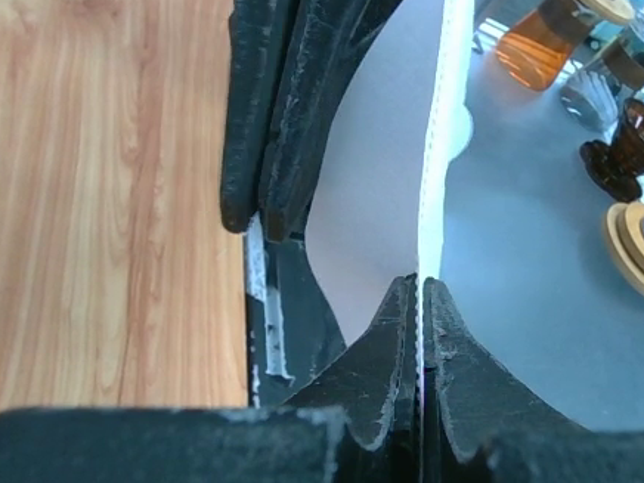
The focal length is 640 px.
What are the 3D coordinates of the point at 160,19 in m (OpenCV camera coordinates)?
(-0.125, -0.175, 0.523)

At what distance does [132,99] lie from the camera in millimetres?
463

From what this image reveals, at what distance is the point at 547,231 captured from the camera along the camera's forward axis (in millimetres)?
612

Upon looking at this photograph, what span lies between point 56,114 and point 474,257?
1.080 feet

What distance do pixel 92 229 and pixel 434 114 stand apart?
30.6 cm

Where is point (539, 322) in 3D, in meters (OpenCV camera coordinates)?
(0.187, 0.070, 0.529)

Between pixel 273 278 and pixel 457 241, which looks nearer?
pixel 273 278

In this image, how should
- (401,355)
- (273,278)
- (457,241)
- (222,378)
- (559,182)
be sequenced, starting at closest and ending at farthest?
1. (401,355)
2. (222,378)
3. (273,278)
4. (457,241)
5. (559,182)

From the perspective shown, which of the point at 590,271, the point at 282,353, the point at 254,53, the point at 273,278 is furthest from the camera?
the point at 590,271

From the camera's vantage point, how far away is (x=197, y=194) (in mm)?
442

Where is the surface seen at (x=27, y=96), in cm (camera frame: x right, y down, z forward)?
(-18.0, -9.0, 42.4)

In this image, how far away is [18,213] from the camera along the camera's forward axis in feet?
1.240

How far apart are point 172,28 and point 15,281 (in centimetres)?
25.6

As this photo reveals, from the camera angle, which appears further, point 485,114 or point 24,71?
point 485,114

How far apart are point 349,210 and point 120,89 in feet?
1.172

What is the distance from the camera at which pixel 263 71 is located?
0.124 meters

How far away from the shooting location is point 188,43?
0.523 metres

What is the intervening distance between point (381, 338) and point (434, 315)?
15 mm

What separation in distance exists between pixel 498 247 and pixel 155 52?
12.76 inches

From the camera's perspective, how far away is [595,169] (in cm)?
71.4

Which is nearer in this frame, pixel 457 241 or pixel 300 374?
pixel 300 374

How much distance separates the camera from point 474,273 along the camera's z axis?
525 millimetres

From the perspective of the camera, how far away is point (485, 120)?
2.207ft
